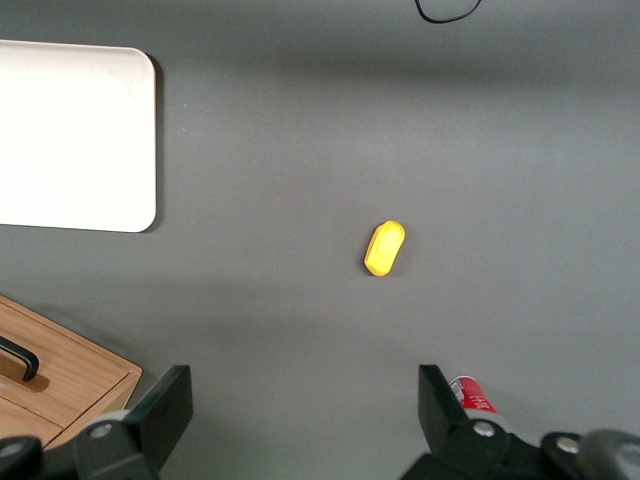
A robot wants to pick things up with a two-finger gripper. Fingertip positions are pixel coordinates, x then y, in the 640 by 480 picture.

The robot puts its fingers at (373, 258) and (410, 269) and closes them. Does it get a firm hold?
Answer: No

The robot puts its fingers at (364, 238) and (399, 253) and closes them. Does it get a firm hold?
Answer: Yes

